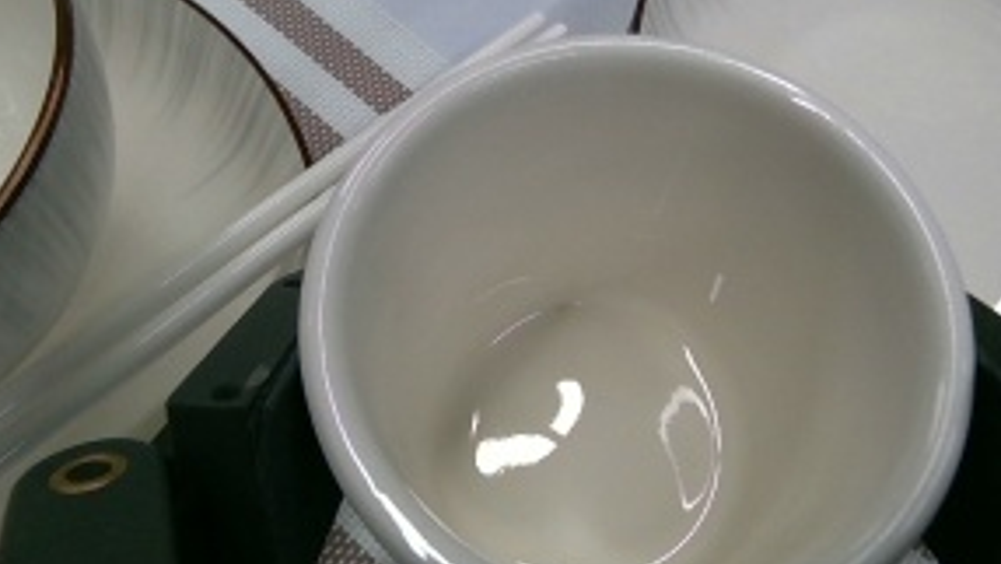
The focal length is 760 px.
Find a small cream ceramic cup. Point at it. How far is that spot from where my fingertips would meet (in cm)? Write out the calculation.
Where the fingertips would meet: at (603, 320), depth: about 11.4 cm
Small cream ceramic cup: at (638, 331), depth: about 12.1 cm
Ahead = object depth - fingertip depth = 12.1 - 11.4 = 0.7 cm
Right of the fingertips: about 0.6 cm
Down from the fingertips: about 0.2 cm
Distance = sqrt(ahead^2 + right^2 + down^2) = sqrt(0.7^2 + 0.6^2 + 0.2^2) = 0.9 cm
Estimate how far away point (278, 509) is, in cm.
7.1
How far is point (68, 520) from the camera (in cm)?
6.0
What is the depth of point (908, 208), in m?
0.080
